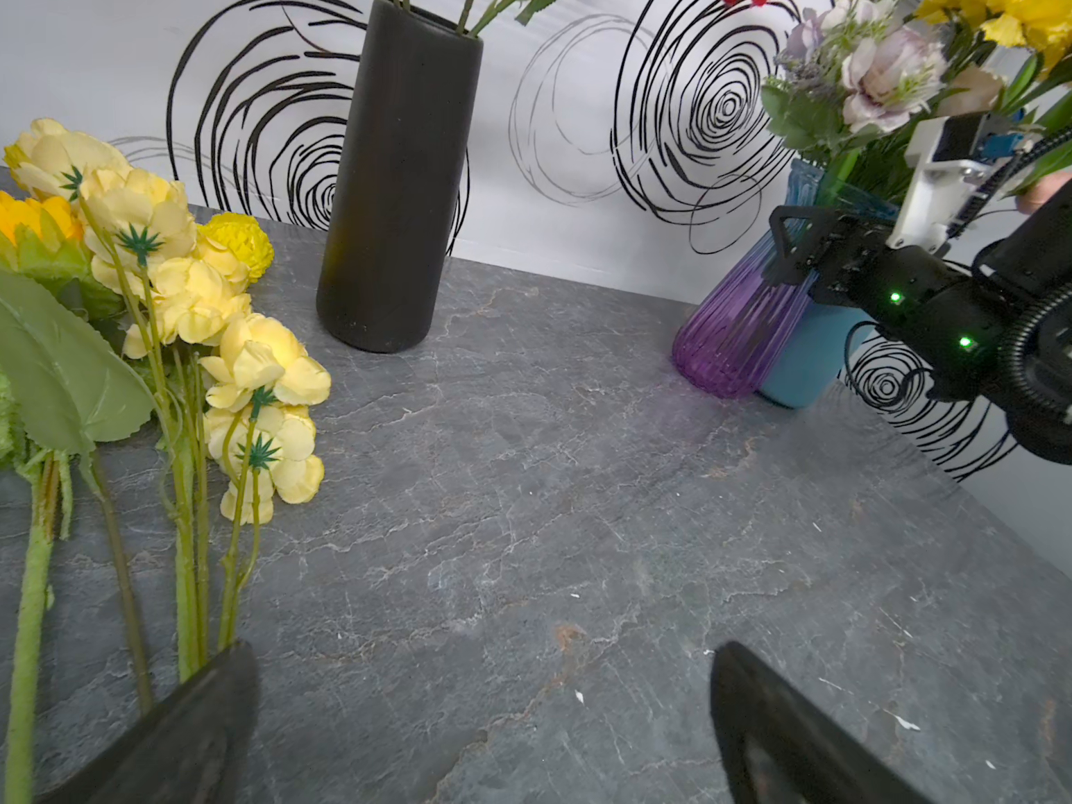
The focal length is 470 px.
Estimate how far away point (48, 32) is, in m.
0.391
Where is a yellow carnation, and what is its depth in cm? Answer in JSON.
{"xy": [234, 229], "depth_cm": 36.4}
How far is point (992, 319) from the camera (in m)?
0.315
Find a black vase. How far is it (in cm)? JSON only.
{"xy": [410, 117], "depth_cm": 29.0}
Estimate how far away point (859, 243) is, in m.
0.372
